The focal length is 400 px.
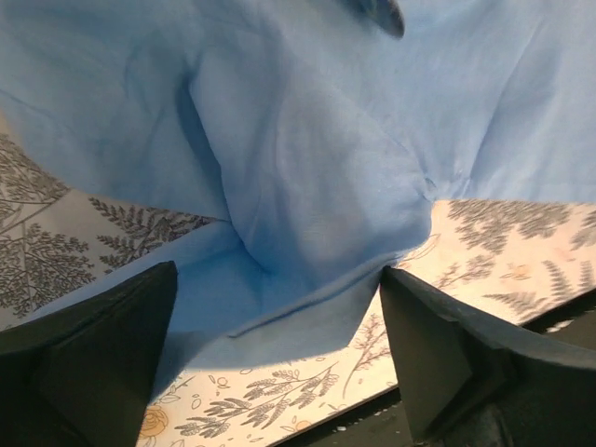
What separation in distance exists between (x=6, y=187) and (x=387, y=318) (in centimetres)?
19.4

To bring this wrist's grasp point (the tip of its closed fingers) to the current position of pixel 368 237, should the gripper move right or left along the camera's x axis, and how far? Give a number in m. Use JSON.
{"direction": "right", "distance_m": 0.036}

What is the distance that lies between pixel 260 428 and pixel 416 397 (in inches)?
7.18

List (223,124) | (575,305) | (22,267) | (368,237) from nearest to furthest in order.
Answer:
(368,237) → (223,124) → (22,267) → (575,305)

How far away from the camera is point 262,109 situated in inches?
6.75

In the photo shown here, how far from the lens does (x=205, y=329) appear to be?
15.1 cm

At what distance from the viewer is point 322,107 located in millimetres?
161

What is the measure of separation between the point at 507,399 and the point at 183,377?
0.703ft

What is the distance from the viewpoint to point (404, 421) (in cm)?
27.7

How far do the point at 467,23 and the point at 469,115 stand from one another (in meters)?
0.04

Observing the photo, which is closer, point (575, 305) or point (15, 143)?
point (15, 143)

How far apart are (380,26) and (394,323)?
12.5cm

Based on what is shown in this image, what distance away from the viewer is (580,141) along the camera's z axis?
8.51 inches

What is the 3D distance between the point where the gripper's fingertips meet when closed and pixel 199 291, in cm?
4.9

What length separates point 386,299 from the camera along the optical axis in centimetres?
14.9

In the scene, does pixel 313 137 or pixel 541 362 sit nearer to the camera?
pixel 541 362

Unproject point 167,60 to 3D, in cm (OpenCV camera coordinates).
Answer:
(-6.0, -7.4, 18.0)

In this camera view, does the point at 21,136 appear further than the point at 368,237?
Yes

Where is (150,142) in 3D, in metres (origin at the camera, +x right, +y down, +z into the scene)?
(-0.072, -0.040, 0.192)

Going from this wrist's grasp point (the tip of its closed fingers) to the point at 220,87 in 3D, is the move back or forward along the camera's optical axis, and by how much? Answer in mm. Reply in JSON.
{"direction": "forward", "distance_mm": 29}

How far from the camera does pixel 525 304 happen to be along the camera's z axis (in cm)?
26.3

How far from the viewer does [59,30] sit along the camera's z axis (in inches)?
6.75

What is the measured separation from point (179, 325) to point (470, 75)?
0.564 feet

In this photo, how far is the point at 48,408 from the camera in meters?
0.07

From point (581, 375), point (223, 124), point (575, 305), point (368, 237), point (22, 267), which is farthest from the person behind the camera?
point (575, 305)

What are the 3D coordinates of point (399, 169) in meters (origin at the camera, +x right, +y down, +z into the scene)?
(0.041, -0.022, 0.166)

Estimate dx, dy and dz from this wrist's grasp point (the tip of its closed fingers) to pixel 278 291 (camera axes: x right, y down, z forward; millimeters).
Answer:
(-1, 10, 29)
